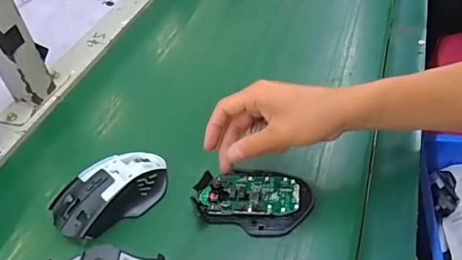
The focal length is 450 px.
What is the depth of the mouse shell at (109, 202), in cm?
44.6
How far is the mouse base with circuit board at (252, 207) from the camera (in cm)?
44.7
